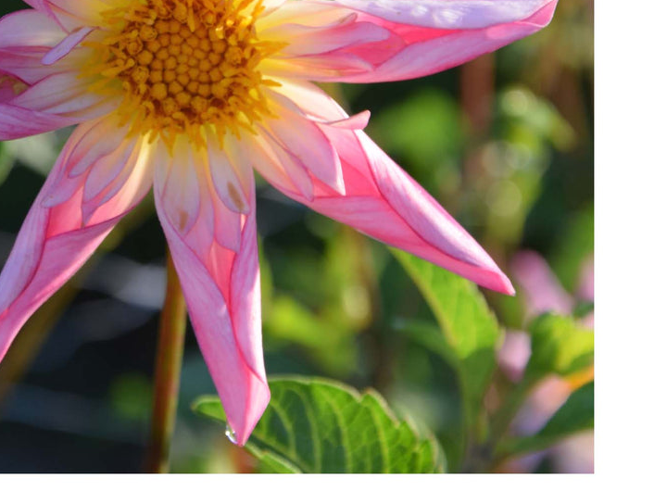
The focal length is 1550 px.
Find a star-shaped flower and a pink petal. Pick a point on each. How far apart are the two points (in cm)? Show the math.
Star-shaped flower: at (184, 63), depth ≈ 23.8 cm
Pink petal: at (218, 278), depth ≈ 23.3 cm
Offset across the image ≈ 3.3 cm
Depth offset = 23.8 − 23.3 = 0.5 cm
Total distance = √(offset across the image² + depth offset²) = √(3.3² + 0.5²) = 3.3 cm
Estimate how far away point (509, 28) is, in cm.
21.8
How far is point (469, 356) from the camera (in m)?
0.256
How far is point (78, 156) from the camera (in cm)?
23.4
